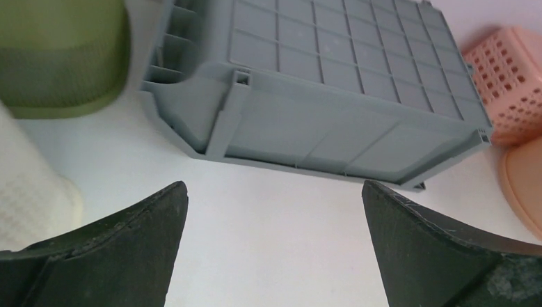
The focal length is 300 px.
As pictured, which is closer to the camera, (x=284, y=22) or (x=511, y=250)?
(x=511, y=250)

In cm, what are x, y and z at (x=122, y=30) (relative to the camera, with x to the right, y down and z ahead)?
(-19.0, -15.6, 38.3)

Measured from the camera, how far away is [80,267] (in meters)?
0.070

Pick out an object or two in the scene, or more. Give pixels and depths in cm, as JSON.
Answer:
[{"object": "container", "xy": [344, 89], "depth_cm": 31.0}]

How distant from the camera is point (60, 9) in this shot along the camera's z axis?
265 millimetres

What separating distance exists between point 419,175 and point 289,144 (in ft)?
0.713

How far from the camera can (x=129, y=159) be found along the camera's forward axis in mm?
372

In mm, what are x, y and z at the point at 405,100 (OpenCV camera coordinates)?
(155, -61, 340)

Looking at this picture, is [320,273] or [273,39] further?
[320,273]

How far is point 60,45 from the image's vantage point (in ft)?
0.941

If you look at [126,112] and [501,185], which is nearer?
[126,112]

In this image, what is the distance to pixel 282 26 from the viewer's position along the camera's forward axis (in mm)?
323

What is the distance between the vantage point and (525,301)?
55 millimetres

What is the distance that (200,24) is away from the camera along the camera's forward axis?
0.307m

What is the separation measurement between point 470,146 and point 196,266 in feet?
1.225

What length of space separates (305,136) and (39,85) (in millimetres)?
293

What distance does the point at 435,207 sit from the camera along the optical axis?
509 mm
